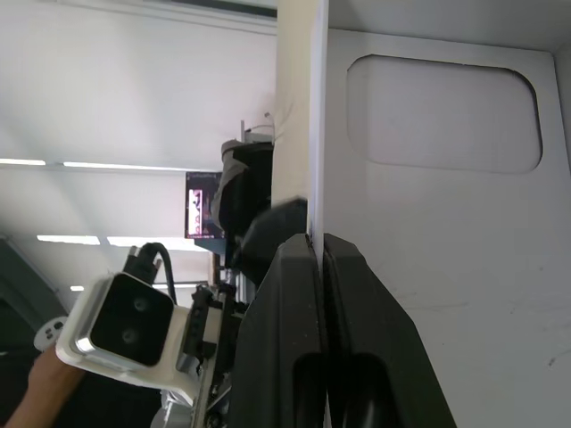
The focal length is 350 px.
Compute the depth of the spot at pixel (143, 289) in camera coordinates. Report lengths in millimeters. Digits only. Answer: 200
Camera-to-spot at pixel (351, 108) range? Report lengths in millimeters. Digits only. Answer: 165
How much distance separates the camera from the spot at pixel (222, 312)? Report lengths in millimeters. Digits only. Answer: 182
